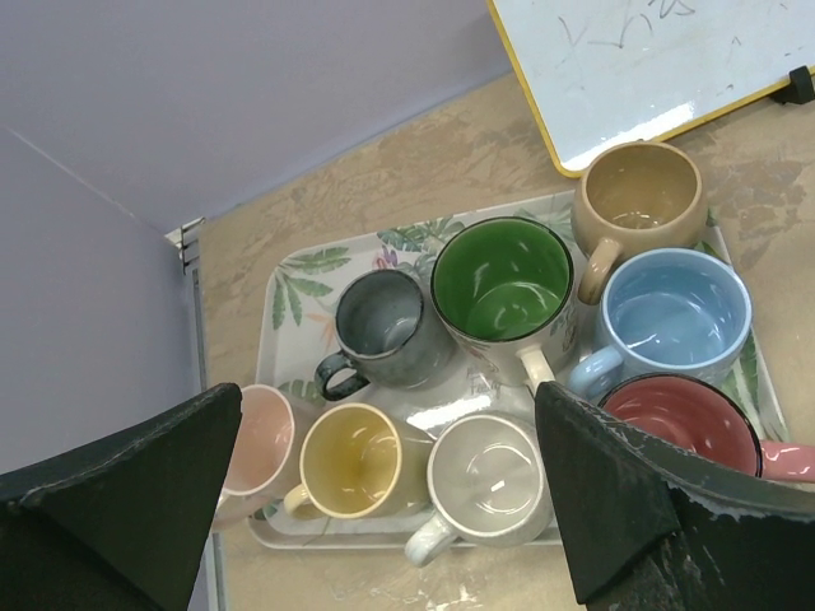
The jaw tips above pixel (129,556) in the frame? Yes.
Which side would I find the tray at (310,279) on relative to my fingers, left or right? For the tray at (310,279), it's left.
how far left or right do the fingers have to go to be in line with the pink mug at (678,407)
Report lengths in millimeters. Just about 174 mm right.
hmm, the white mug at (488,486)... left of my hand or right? Right, judging by the image.
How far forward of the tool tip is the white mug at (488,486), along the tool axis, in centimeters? Approximately 8.3 cm.
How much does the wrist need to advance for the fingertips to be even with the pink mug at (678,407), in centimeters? Approximately 7.9 cm.
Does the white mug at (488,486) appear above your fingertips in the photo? No.
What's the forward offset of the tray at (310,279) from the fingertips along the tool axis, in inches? The tray at (310,279): 12.6 in.
